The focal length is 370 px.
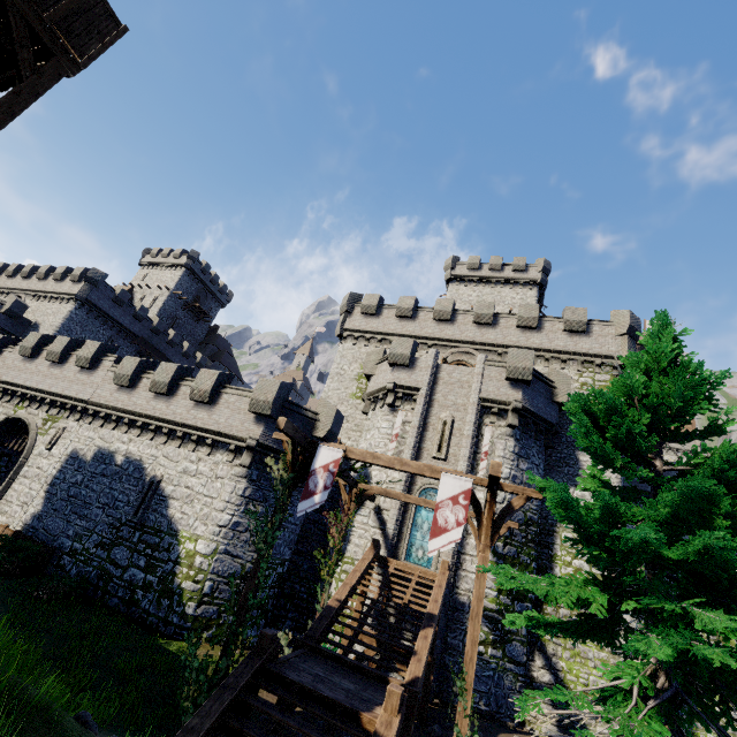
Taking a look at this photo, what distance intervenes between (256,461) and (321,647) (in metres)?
9.78

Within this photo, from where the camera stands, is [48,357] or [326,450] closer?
[326,450]

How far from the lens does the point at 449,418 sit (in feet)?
68.5

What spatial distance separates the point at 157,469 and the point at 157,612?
6.58 m

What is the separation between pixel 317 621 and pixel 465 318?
2203 centimetres

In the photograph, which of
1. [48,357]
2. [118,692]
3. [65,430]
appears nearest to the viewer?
[118,692]

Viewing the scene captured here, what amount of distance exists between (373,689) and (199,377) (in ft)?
54.4

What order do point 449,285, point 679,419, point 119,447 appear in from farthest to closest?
point 449,285 > point 119,447 > point 679,419

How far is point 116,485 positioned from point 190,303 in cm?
4541

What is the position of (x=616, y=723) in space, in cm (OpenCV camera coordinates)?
(308, 440, 457)

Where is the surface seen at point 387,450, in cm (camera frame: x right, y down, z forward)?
(108, 470, 2103)

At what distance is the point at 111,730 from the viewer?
25.6ft

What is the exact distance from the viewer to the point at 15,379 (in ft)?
81.9

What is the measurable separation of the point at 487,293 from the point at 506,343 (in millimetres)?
18006

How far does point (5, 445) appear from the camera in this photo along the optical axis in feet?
77.8

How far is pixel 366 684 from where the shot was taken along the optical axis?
900cm

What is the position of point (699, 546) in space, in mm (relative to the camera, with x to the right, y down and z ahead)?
(4703, 2527, 5234)

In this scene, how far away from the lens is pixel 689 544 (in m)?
5.49

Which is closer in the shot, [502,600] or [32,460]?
[502,600]

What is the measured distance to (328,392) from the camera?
27922 millimetres

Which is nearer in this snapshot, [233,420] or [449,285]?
[233,420]

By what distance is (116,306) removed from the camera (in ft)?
141

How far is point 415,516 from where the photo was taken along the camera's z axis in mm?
19125
